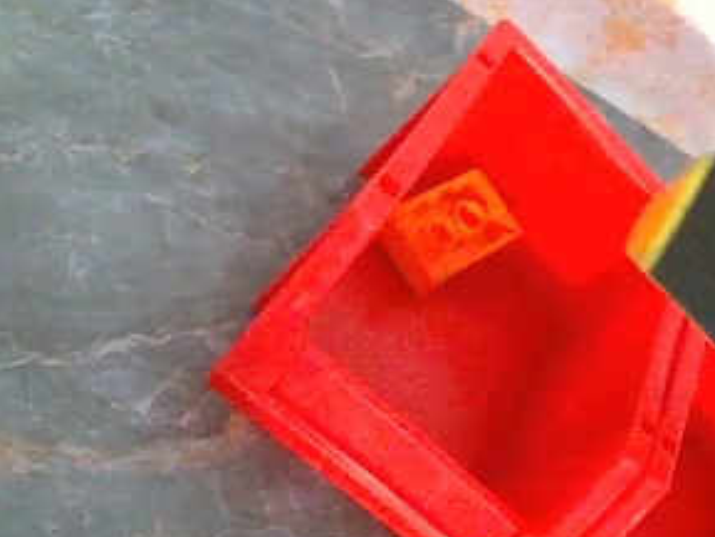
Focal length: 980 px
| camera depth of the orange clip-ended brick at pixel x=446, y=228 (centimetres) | 38.9 |
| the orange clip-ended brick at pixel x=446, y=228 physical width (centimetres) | 3.4 |
